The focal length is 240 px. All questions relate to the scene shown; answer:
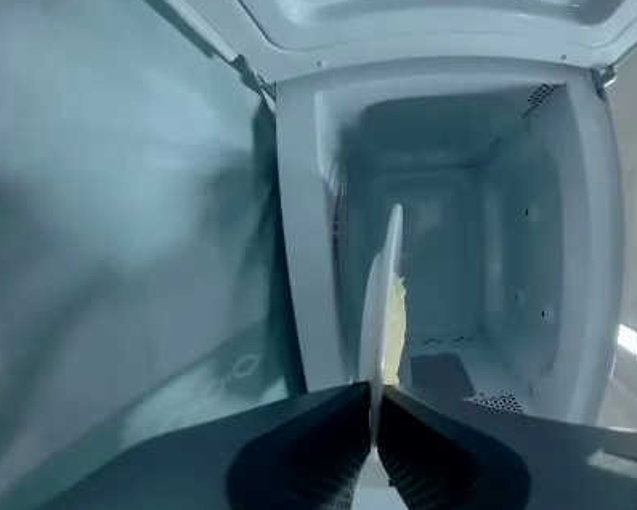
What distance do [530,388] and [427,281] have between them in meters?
0.23

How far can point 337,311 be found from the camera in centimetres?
17.1

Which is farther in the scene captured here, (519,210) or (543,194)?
(519,210)

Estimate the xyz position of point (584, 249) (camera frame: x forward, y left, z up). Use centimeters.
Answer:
(11.1, -19.2, 0.7)

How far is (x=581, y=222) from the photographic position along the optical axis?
0.11m

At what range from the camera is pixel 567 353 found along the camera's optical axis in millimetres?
131

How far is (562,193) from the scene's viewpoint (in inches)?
5.13

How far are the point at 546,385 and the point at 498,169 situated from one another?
265 mm

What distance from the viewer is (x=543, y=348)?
0.554 feet

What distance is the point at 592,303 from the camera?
105 mm

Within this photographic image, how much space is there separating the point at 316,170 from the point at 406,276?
28.2 cm

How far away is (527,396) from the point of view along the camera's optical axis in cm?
19.0

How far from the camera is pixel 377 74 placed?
13.7 centimetres

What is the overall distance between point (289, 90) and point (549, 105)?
203 millimetres

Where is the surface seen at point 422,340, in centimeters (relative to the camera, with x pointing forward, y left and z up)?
(37.9, -17.9, -15.2)

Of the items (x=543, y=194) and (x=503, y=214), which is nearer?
(x=543, y=194)
